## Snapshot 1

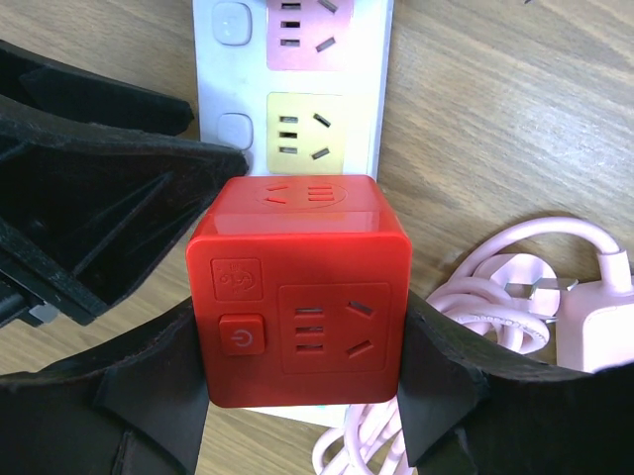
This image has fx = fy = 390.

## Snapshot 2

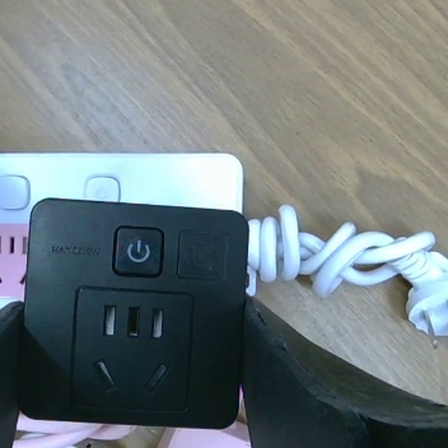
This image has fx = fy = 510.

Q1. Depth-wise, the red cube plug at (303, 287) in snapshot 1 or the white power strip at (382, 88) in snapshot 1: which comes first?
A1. the red cube plug

